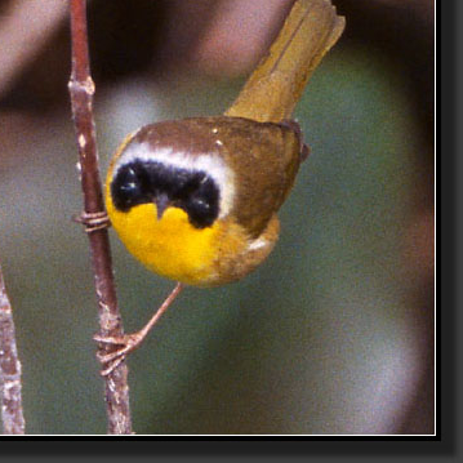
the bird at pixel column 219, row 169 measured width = 3.8 cm.
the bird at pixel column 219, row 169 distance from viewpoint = 34.3 cm.
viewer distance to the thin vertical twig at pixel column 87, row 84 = 26.9 cm.
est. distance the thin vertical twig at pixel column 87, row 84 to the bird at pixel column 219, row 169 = 8.1 cm.
